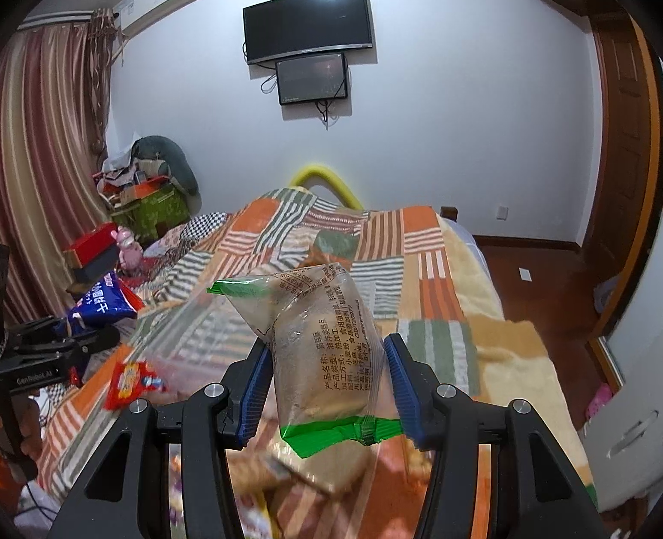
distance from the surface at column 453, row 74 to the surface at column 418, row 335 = 62.2 in.
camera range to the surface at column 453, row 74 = 43.6 in.
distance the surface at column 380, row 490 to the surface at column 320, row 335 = 7.0 in.
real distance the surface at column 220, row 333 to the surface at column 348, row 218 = 23.7 in.
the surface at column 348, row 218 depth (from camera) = 34.3 in.
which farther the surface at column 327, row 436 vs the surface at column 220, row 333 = The surface at column 220, row 333.
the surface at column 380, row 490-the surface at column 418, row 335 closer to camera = The surface at column 380, row 490.
